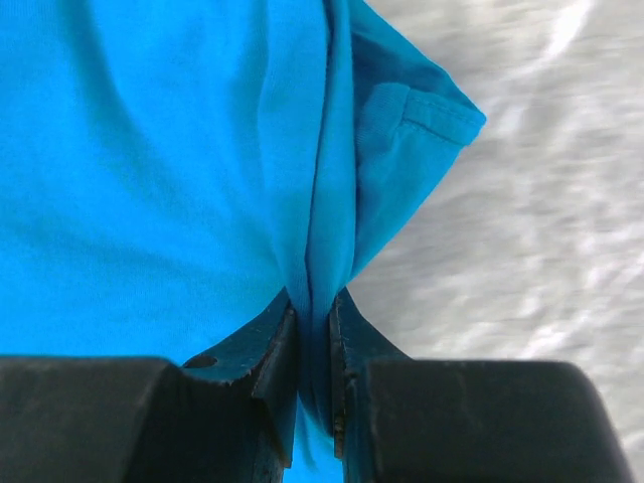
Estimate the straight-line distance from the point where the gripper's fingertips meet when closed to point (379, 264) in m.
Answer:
0.051

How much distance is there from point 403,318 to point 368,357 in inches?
5.26

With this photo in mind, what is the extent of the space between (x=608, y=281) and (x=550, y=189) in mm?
78

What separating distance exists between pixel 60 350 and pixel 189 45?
0.450ft

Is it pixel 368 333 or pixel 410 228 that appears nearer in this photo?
pixel 368 333

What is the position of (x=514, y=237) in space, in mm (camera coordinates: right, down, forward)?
(95, -1, 202)

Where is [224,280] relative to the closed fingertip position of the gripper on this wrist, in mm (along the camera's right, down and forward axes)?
(-37, -2, 9)

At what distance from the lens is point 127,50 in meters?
0.129

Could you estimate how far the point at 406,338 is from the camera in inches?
8.29

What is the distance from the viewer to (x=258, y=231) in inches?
5.76

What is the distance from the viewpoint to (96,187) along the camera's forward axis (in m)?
0.144

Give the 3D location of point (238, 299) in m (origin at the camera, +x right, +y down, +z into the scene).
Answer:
(-0.037, 0.024, 0.160)

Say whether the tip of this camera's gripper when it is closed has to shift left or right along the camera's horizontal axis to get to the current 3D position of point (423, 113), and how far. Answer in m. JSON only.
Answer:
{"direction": "right", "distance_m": 0.037}

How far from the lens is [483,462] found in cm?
2.9

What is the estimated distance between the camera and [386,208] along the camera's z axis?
14.2cm

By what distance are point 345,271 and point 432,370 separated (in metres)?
0.097

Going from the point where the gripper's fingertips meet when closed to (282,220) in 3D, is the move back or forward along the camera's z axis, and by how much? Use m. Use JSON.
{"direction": "back", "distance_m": 0.019}

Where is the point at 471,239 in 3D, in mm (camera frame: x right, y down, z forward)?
(70, 0, 197)

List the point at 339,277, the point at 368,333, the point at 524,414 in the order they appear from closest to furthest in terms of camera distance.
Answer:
the point at 524,414
the point at 368,333
the point at 339,277

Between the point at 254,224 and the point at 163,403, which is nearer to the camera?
the point at 163,403

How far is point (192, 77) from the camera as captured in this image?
13.2 centimetres

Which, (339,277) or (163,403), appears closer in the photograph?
(163,403)

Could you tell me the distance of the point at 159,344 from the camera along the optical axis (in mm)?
170

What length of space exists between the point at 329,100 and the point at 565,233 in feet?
0.511

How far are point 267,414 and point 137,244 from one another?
112 millimetres

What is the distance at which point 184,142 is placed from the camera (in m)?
0.141

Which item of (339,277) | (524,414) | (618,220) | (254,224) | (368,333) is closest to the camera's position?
(524,414)
